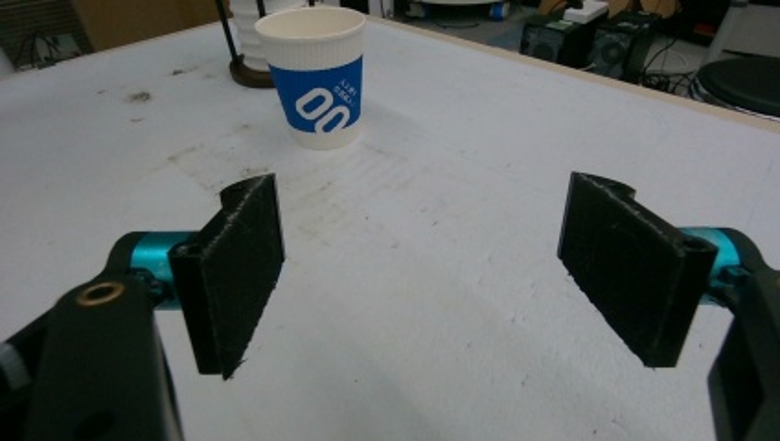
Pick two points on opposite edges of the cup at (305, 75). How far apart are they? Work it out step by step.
True size ≈ 6.6 cm
Endpoints: (270, 74), (360, 79)
Size in the image = √((360 − 270)² + (79 − 74)²) = 90 px
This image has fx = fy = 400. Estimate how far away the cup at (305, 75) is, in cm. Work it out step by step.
Depth = focal length × true size / size in the image = 400 × 6.6 / 90 = 29.3 cm
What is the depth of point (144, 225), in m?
0.265
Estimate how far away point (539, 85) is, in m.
0.408
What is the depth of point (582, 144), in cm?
32.4
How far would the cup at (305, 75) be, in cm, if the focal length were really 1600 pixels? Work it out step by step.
Depth = focal length × true size / size in the image = 1600 × 6.6 / 90 = 117.3 cm
